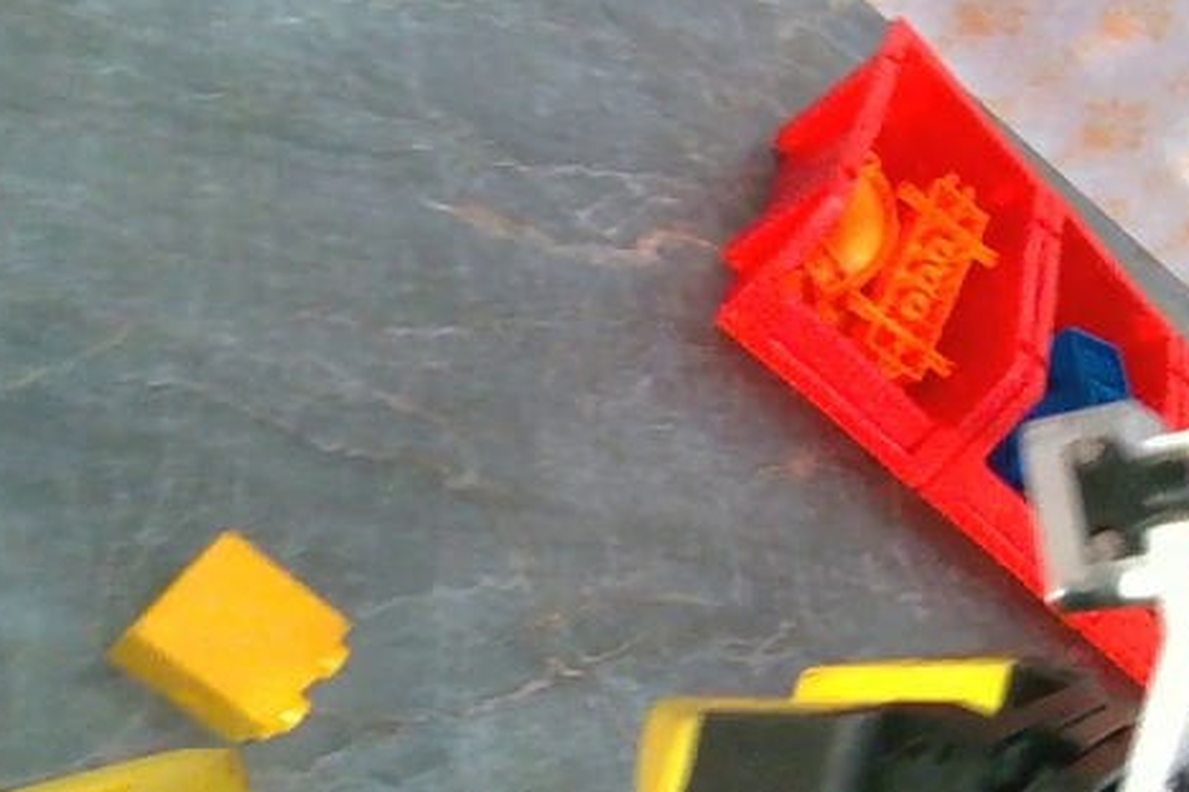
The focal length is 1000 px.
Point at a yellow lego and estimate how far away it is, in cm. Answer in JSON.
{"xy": [238, 637], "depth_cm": 23.5}
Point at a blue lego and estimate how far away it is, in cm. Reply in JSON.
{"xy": [1080, 347], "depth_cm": 53.0}
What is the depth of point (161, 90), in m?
0.302
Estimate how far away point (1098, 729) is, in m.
0.198
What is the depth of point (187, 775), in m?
0.087
